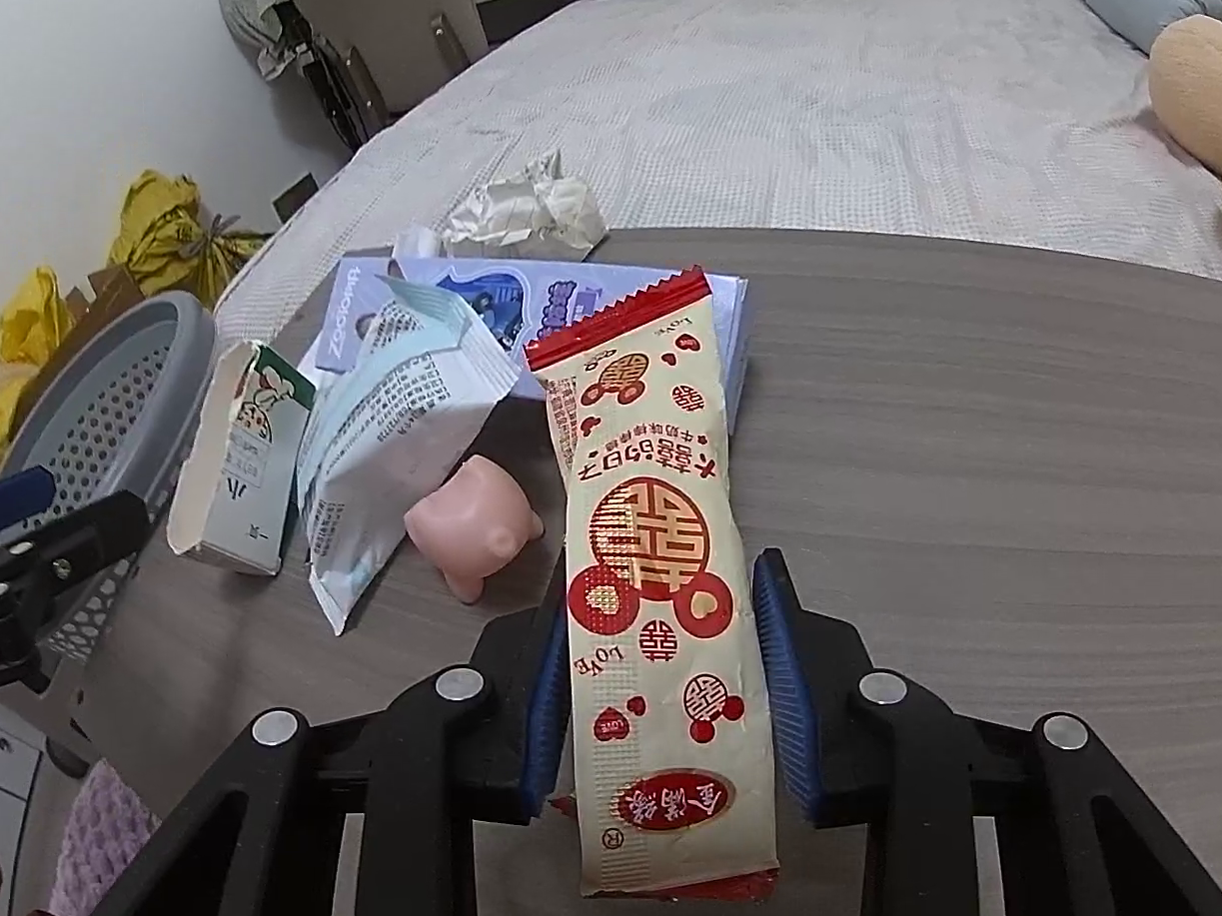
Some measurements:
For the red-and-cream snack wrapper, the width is 0.03 m.
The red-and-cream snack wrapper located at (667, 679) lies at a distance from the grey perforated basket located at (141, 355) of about 0.49 m.
